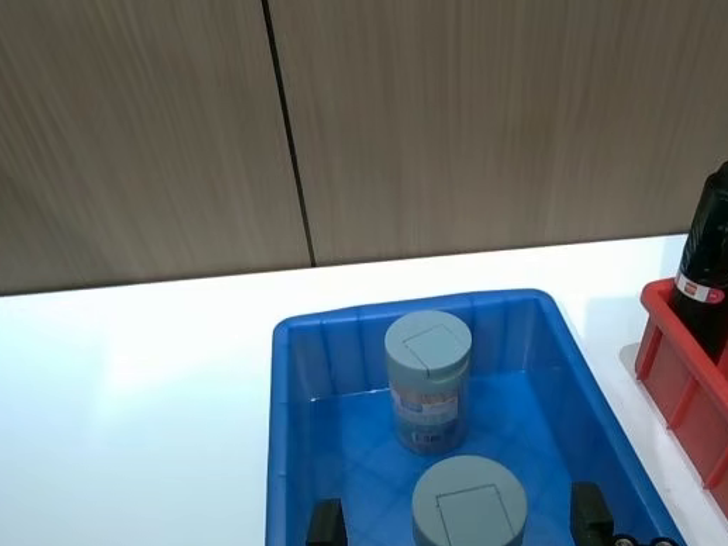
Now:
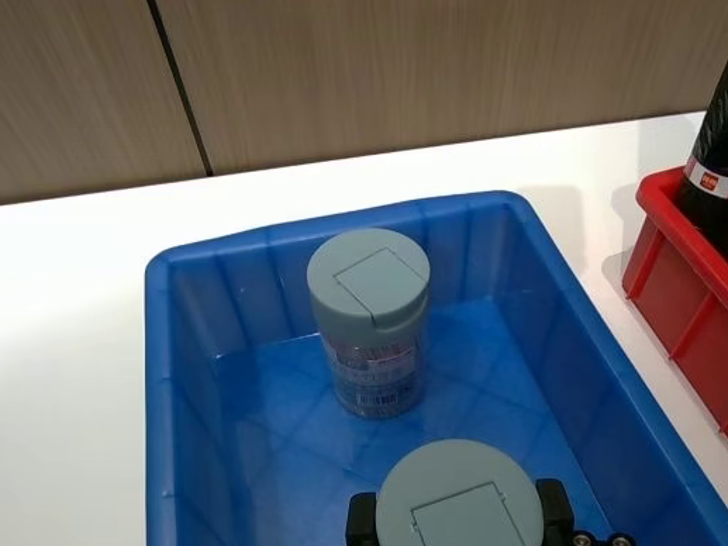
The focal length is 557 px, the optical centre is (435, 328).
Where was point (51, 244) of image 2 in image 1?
[196, 311]
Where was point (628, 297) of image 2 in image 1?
[638, 378]
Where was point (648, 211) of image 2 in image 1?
[649, 310]
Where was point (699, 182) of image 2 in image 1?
[683, 289]
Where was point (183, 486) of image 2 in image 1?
[292, 472]
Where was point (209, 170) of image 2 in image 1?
[313, 263]
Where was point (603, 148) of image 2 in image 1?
[632, 258]
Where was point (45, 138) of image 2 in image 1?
[203, 235]
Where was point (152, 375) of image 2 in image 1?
[276, 399]
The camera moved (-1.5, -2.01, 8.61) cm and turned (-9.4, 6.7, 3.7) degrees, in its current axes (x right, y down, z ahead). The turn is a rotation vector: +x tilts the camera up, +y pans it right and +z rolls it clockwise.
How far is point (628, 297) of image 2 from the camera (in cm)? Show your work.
In image 1: (638, 378)
Lens distortion: small
Without the rotation = (638, 378) rotated by (9.4, -6.7, -3.7) degrees = (567, 276)
Parallax in x = 567 - 628 = -61 px
Pixels from centre = 567 - 435 = 132 px
Depth = (focal length · move right - pixels from centre · move ahead) / parallax = (557 · (-1.5) - 132 · 8.61) / (-61) = (-835.5 - 1136.52) / (-61) = -1972.02 / (-61) = 32.3 cm
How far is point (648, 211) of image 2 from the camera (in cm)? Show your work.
In image 1: (649, 310)
Lens distortion: small
Without the rotation = (649, 310) rotated by (9.4, -6.7, -3.7) degrees = (576, 208)
Parallax in x = 576 - 648 = -72 px
Pixels from centre = 576 - 435 = 141 px
Depth = (focal length · move right - pixels from centre · move ahead) / parallax = (557 · (-1.5) - 141 · 8.61) / (-72) = (-835.5 - 1214.01) / (-72) = -2049.51 / (-72) = 28.5 cm
